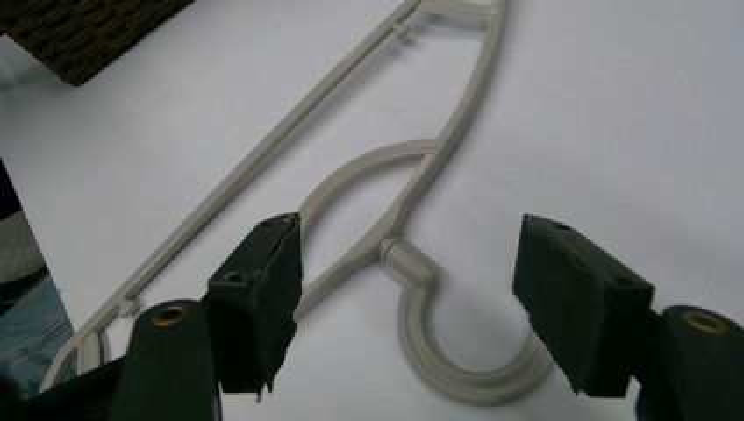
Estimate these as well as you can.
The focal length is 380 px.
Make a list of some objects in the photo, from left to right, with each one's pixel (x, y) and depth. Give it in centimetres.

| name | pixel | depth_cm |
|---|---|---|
| brown wicker basket | [76, 39] | 31.0 |
| gray plastic hanger | [385, 241] | 17.1 |

